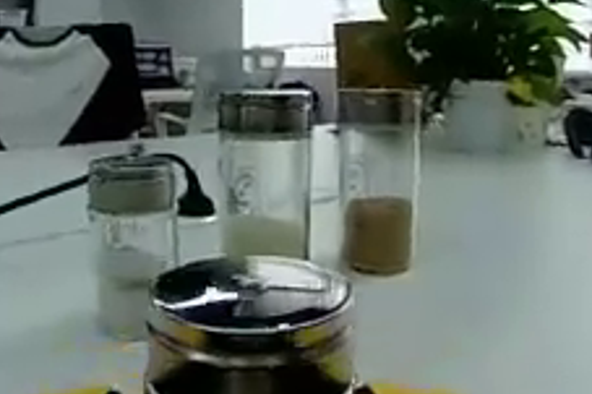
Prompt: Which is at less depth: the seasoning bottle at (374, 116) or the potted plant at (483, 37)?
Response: The nearer one is the seasoning bottle.

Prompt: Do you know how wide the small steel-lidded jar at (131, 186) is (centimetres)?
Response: I'd say 4 centimeters.

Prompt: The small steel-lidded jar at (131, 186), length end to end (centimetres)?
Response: 9 centimeters.

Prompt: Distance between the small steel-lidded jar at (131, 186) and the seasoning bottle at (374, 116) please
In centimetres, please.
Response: Around 17 centimeters.

